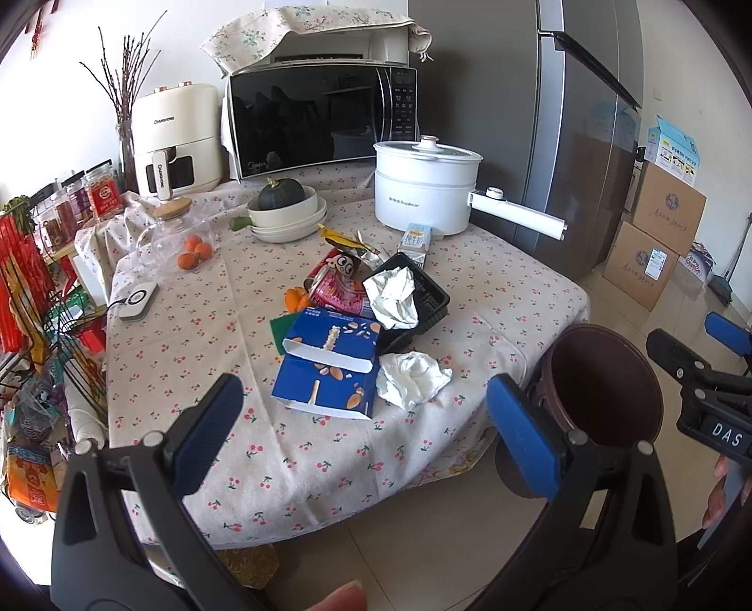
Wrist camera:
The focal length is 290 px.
Between the small milk carton located at <416, 244> and the microwave located at <320, 118>, the one that lies farther from the camera is the microwave.
Between the white electric pot located at <425, 188> and the yellow wrapper located at <337, 238>, the one that lies farther from the camera is the white electric pot.
Between the squash located at <281, 193> and the red snack wrapper located at <337, 282>, the one that lies farther from the camera is the squash.
Between the air fryer located at <176, 142> and the black plastic tray located at <423, 290>, the one that lies farther from the camera is the air fryer.
